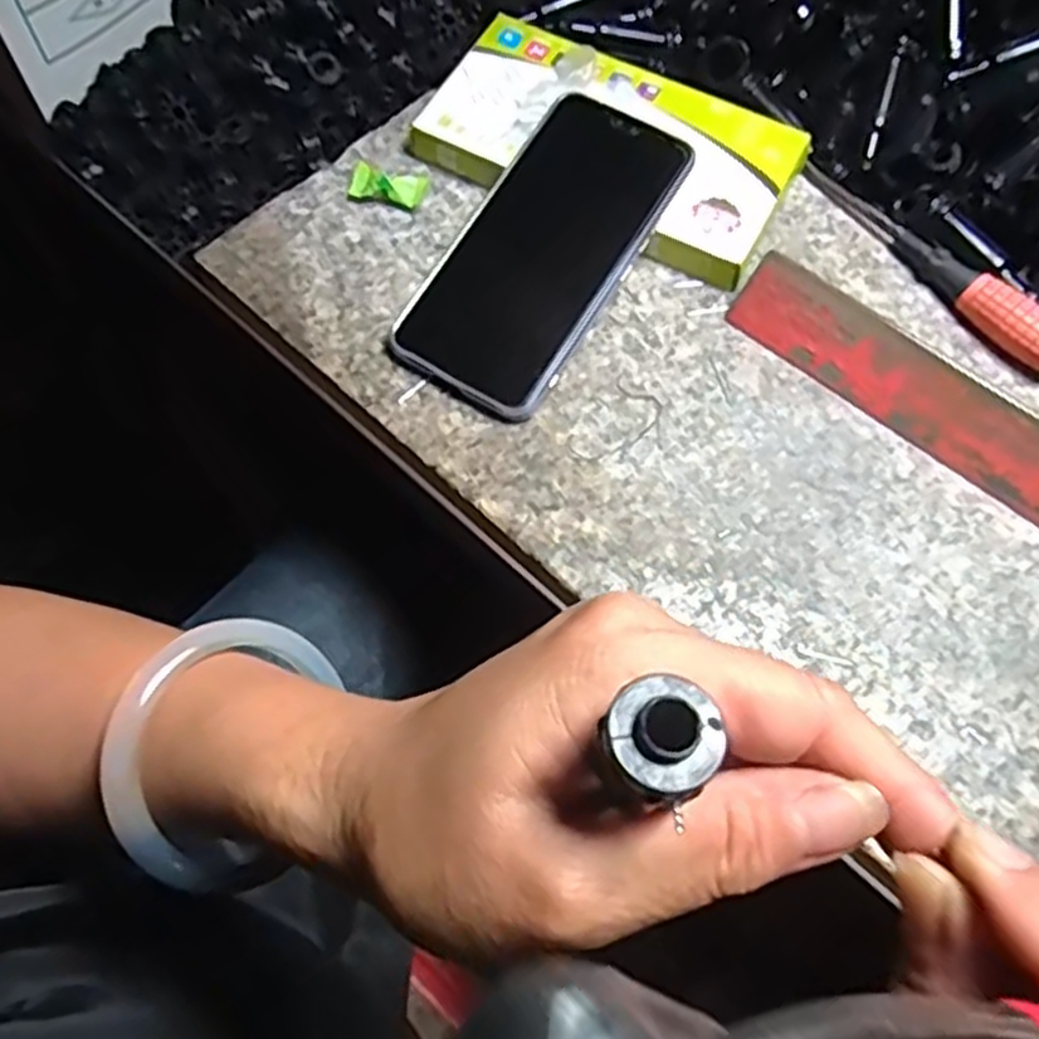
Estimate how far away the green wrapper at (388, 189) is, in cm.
42.6
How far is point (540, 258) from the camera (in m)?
0.391
